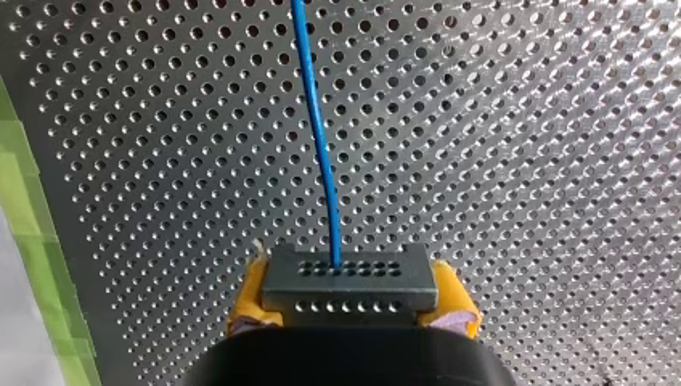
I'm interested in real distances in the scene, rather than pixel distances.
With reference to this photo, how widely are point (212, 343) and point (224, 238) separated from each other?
133 mm

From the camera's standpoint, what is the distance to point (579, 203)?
413 mm

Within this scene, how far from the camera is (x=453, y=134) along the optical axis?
38.3 centimetres

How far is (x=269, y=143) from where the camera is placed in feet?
1.28

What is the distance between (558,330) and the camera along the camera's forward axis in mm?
487

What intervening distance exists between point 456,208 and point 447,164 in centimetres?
4.3

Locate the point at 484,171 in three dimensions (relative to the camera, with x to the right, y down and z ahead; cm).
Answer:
(11.7, -2.9, 39.9)

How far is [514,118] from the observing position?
0.38 m

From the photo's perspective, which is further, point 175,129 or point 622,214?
point 622,214

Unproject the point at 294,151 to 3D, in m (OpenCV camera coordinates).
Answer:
(-0.039, -0.044, 0.392)

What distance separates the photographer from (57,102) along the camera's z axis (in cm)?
37.4

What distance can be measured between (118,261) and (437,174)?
0.30 metres

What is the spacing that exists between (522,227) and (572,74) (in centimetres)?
13.4

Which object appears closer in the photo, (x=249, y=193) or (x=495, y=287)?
(x=249, y=193)

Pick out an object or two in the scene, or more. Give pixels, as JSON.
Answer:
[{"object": "connector", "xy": [349, 272]}]

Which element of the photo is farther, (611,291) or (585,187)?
(611,291)

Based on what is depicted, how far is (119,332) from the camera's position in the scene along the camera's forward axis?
0.49 m

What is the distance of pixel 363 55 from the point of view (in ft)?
1.17
